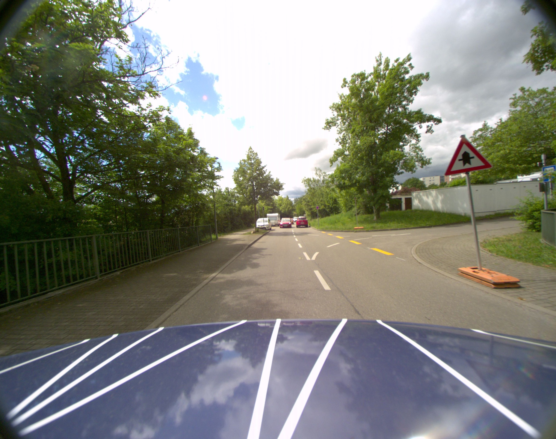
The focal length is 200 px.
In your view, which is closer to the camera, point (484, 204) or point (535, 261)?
point (535, 261)

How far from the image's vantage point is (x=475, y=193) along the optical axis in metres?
17.4

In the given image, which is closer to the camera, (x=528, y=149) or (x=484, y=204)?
(x=484, y=204)

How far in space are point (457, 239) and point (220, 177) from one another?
12343mm

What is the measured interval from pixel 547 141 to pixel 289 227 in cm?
3051

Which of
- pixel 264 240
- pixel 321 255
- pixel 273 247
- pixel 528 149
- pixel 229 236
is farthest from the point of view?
pixel 528 149

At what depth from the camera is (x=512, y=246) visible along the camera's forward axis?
650 cm

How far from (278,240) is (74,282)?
382 inches

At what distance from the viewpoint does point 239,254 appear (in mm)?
8961

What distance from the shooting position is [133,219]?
890cm

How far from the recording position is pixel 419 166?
56.4 feet

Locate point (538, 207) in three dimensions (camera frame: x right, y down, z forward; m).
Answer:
(11.54, -0.63, 8.68)

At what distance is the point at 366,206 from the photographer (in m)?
25.0

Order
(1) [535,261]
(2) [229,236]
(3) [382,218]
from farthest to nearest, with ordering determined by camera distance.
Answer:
(3) [382,218]
(2) [229,236]
(1) [535,261]

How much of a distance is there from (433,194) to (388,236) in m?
12.8

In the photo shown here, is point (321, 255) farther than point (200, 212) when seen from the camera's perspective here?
No

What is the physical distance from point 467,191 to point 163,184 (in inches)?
945

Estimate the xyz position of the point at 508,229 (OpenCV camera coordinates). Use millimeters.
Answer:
(12811, 422, 10884)

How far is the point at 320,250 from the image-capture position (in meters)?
9.30

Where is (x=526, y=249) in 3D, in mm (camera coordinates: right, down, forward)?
(7415, 829, 5854)

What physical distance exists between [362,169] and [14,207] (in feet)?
69.6

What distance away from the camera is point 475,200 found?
17.5 meters

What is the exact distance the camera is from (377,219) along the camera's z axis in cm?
2051
